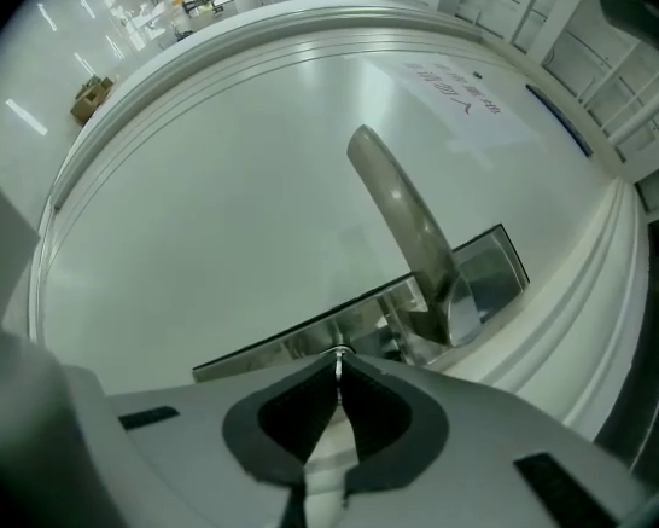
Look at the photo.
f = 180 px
> Looking at this photo, would you say the surface at (375, 288) is nearer to the camera than the surface at (239, 161)? Answer yes or no.
yes
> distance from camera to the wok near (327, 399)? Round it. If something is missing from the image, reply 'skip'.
skip
> Looking at this photo, what's the depth of the handle? A rough figure will do. If something is missing from the image, reply 'skip'.
approximately 90 millimeters
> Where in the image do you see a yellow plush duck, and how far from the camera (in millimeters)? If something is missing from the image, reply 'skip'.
skip
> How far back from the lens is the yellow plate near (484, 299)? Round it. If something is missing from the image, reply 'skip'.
skip
> Compute the depth of the plate near (298, 343) in camera coordinates. A rough figure will do. If something is missing from the image, reply 'skip'.
approximately 128 millimeters
> From this vantage point, how far off is the surface at (185, 209)? A rough figure will do.
approximately 173 millimeters
